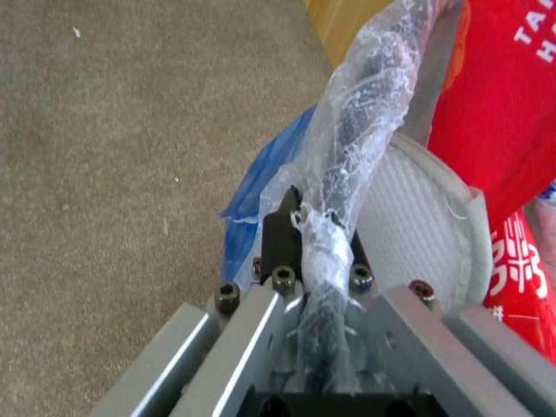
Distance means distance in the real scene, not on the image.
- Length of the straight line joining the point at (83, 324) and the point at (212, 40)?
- 40.7 centimeters
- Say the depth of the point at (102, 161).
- 37.5 centimeters
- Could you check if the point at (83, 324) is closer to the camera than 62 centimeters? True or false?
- true
